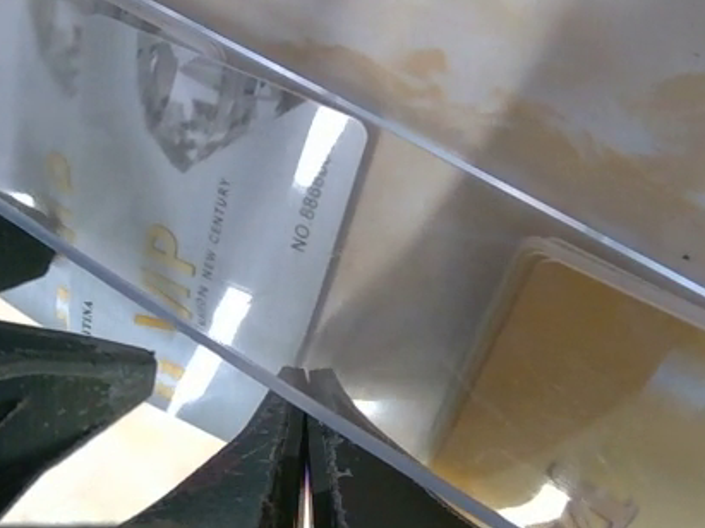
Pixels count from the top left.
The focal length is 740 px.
Find the distance between the surface at x=100, y=378 and the camera. Reply in plain English.
The range from the camera to the surface at x=100, y=378 is 13.0 cm.
Say which is more distant from the camera: the surface at x=340, y=62 or the surface at x=18, y=266. Reply in plain English.
Between the surface at x=340, y=62 and the surface at x=18, y=266, the object deeper in the scene is the surface at x=18, y=266.
Along the viewing direction, how far away is the surface at x=218, y=102? Reply in plain English.
Seen from the camera, the surface at x=218, y=102 lies at a depth of 13.4 cm.
What's the range from the camera to the surface at x=241, y=184? Reply in plain English.
The distance between the lens and the surface at x=241, y=184 is 13.9 cm.
depth from camera for the surface at x=541, y=506
Reply in plain English.
The range from the camera to the surface at x=541, y=506 is 13.9 cm.
Tell me the distance from the viewpoint to the surface at x=697, y=220. Reply in plain English.
The camera sees the surface at x=697, y=220 at a depth of 10.7 cm.
